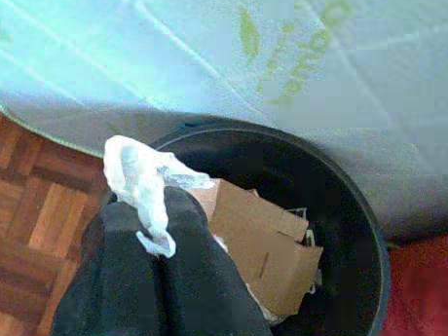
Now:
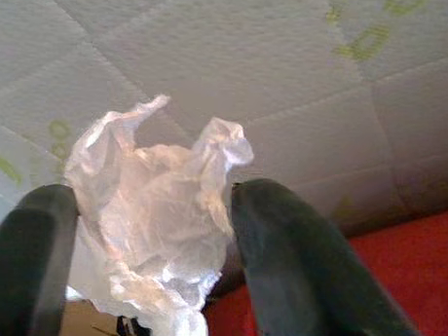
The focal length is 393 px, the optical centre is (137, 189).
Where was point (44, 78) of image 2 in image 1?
out of view
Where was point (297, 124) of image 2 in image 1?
out of view
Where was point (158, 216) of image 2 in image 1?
out of view
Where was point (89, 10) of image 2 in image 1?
out of view
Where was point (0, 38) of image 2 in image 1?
out of view
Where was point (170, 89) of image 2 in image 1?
out of view
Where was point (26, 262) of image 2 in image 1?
on the gripper
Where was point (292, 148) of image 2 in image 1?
out of view
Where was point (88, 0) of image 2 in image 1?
out of view
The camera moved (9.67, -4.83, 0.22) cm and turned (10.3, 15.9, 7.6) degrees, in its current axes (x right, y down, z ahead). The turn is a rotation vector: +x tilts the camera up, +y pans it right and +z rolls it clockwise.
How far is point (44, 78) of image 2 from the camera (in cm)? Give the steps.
Match in image 1: out of view, so can't triangulate
Depth ≈ 21.9 cm
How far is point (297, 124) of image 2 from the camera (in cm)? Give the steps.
Match in image 1: out of view, so can't triangulate
Depth ≈ 24.4 cm
